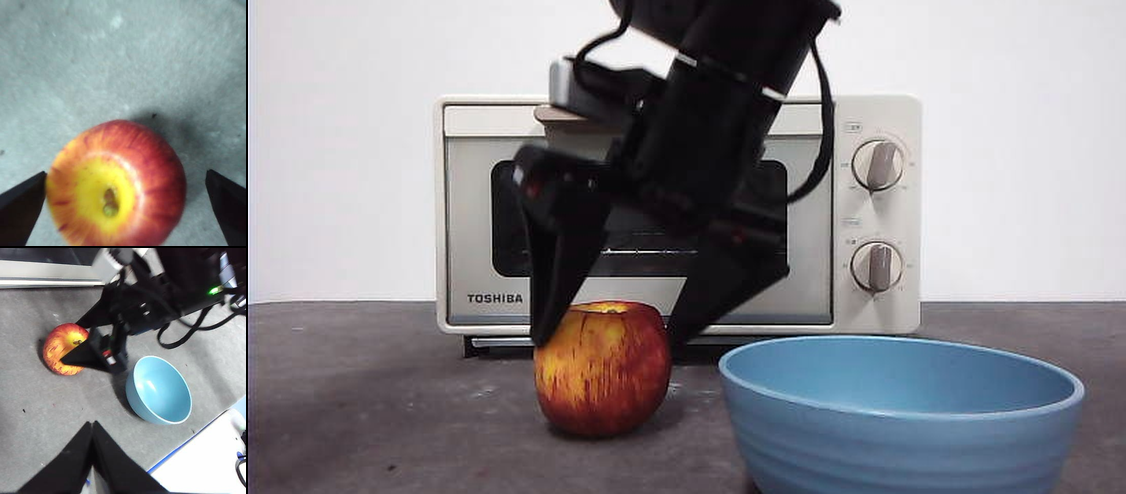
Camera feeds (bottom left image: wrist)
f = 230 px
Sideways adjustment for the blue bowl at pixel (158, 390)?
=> It comes to 124 mm right.
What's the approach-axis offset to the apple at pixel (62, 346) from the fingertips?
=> Around 208 mm forward.
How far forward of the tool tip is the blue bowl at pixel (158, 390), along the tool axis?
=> Something like 294 mm.
